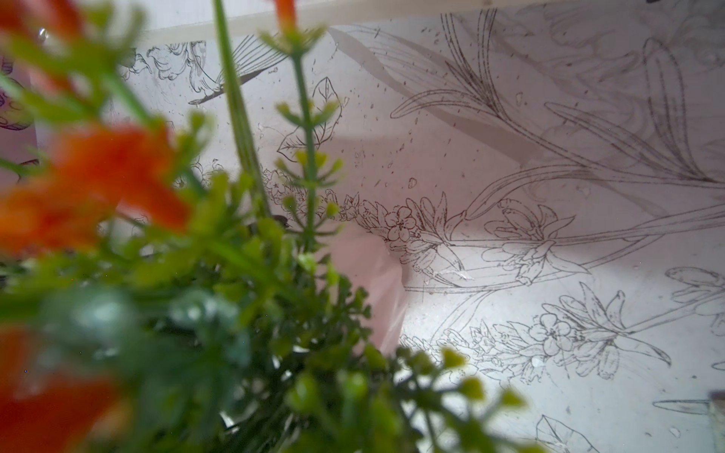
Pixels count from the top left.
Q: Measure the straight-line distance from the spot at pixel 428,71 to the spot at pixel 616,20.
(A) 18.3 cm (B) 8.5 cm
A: B
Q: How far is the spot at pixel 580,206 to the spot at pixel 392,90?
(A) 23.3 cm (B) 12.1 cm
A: B
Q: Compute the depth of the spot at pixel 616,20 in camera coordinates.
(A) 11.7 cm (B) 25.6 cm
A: A
